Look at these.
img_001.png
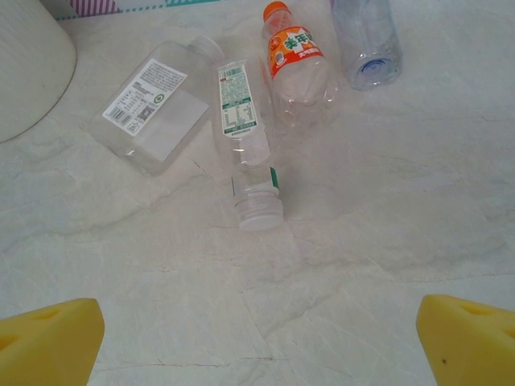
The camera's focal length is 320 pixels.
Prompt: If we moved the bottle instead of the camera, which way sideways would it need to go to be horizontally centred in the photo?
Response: left

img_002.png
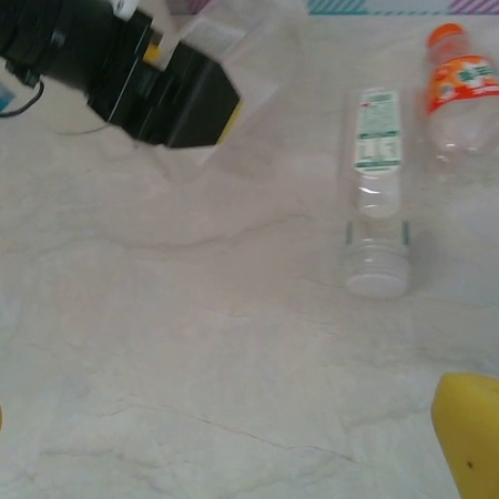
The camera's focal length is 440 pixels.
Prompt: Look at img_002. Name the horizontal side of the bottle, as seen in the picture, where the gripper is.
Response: left

